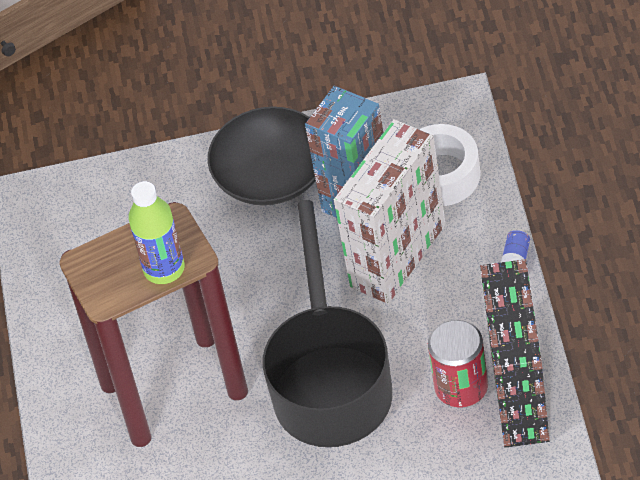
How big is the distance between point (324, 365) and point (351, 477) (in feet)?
0.611

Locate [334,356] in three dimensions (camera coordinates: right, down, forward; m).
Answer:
(0.020, 0.161, 4.050)

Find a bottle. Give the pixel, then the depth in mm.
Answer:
[155,235], 3710 mm

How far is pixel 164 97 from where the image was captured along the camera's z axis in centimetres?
545.9

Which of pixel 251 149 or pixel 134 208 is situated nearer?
pixel 134 208

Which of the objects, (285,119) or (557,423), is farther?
(285,119)

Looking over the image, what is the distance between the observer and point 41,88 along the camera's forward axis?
5.508 metres

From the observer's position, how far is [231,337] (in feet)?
12.859

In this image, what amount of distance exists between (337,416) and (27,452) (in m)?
0.444

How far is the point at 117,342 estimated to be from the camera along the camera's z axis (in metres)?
3.810

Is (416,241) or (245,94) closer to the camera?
(416,241)

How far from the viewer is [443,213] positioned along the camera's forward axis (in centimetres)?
414.5

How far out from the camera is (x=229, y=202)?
4240 millimetres

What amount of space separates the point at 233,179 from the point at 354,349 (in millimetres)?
357

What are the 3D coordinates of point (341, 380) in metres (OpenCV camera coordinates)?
(0.030, 0.193, 4.025)

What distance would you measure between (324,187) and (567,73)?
132.7 cm

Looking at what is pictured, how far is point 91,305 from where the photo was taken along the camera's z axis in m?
3.784

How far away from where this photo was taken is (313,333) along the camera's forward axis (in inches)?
158.64
